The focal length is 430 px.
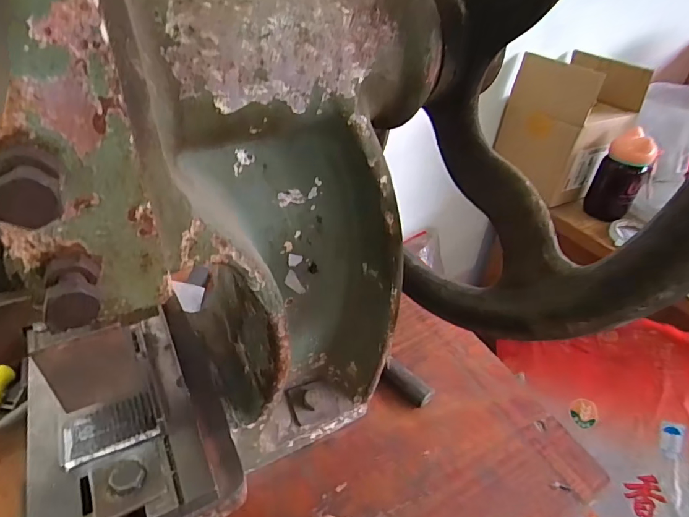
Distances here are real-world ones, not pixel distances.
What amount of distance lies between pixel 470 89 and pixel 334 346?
0.868 feet

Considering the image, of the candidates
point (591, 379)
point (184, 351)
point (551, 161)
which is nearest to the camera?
point (184, 351)

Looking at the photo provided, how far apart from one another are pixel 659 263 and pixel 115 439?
0.33 m

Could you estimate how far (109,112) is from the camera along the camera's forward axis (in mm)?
144

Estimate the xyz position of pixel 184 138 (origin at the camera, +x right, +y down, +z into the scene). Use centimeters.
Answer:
(-8.1, -6.0, 21.5)

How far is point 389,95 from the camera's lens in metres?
0.25

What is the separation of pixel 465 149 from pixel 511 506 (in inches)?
11.74

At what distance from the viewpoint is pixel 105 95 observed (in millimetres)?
140

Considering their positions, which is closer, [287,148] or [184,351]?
[287,148]

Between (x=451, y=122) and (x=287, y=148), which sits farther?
(x=451, y=122)

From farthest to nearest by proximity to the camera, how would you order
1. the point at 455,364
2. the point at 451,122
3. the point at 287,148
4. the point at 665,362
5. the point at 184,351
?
1. the point at 665,362
2. the point at 455,364
3. the point at 184,351
4. the point at 451,122
5. the point at 287,148

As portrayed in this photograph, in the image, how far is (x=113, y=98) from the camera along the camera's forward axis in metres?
0.14

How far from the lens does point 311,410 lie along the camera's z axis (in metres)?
0.39

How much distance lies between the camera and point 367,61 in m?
0.23

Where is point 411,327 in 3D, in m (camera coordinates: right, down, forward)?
(0.082, 0.085, 0.522)

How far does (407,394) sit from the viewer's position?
43.2 centimetres

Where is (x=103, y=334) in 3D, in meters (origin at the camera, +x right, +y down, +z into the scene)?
(-0.130, 0.041, 0.229)

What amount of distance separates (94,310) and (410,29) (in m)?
0.21

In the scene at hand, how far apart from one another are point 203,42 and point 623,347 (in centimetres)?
67.8

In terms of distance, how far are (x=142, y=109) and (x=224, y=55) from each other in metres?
0.05

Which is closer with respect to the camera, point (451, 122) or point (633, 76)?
point (451, 122)

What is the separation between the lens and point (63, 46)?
12.8 cm

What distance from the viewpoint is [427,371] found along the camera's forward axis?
0.47 metres
